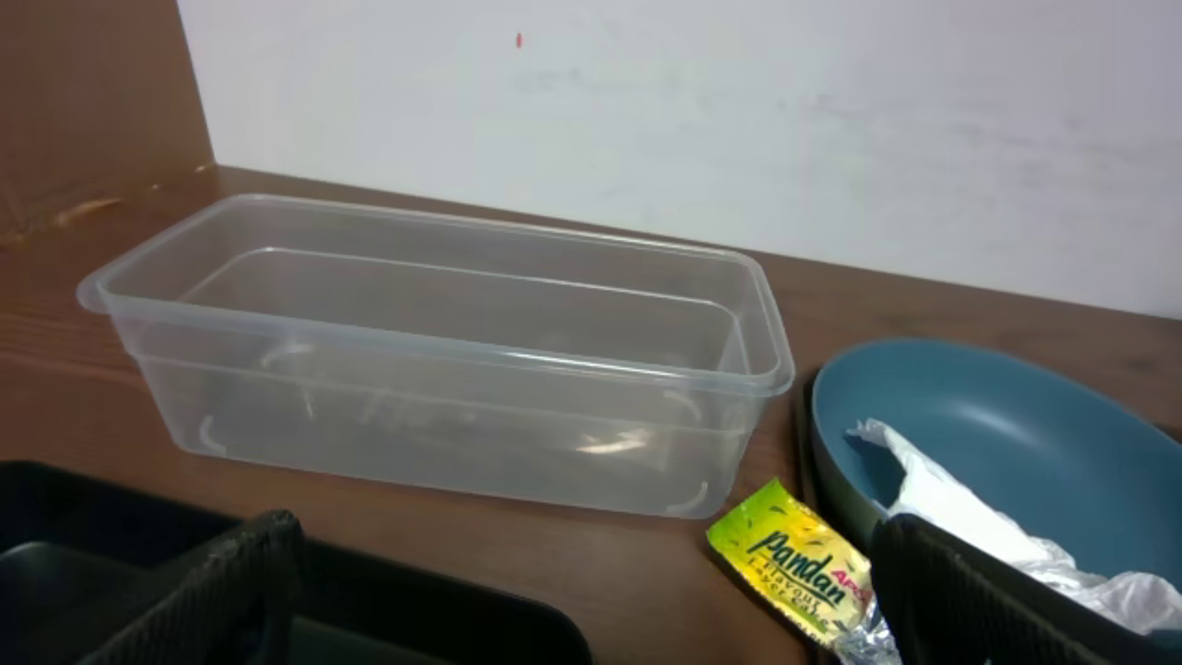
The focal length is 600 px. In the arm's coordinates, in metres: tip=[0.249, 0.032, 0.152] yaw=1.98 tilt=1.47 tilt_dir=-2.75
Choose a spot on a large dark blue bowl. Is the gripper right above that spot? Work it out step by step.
Large dark blue bowl: at (1057, 455)
Spot straight below the gripper: below the picture
Offset right in the picture ~ 0.291 m
Offset up in the picture ~ 0.198 m
Picture right, in the arm's axes = (cos(yaw), sin(yaw)) = (cos(1.98), sin(1.98)) = (-0.398, 0.917)
Picture up, in the arm's axes = (-sin(yaw), cos(yaw)) = (-0.917, -0.398)
Move = offset right * picture right + offset up * picture up = 0.291 * (-0.398, 0.917) + 0.198 * (-0.917, -0.398) = (-0.297, 0.188) m
Goal = tip + move = (0.249, 0.032) + (-0.297, 0.188) = (-0.048, 0.220) m
Length of the move = sqrt((-0.297)**2 + 0.188**2) = 0.352 m
Lined up (within 0.02 m)? 0.352 >= 0.02, so no
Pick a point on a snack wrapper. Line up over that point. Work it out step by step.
Snack wrapper: at (789, 555)
Spot straight below the gripper: below the picture
Offset right in the picture ~ 0.103 m
Offset up in the picture ~ 0.111 m
Picture right, in the arm's axes = (cos(yaw), sin(yaw)) = (cos(1.98), sin(1.98)) = (-0.398, 0.917)
Picture up, in the arm's axes = (-sin(yaw), cos(yaw)) = (-0.917, -0.398)
Move = offset right * picture right + offset up * picture up = 0.103 * (-0.398, 0.917) + 0.111 * (-0.917, -0.398) = (-0.143, 0.050) m
Goal = tip + move = (0.249, 0.032) + (-0.143, 0.050) = (0.106, 0.082) m
Length of the move = sqrt((-0.143)**2 + 0.050**2) = 0.151 m
Lined up already (within 0.02 m)? 0.151 >= 0.02, so no
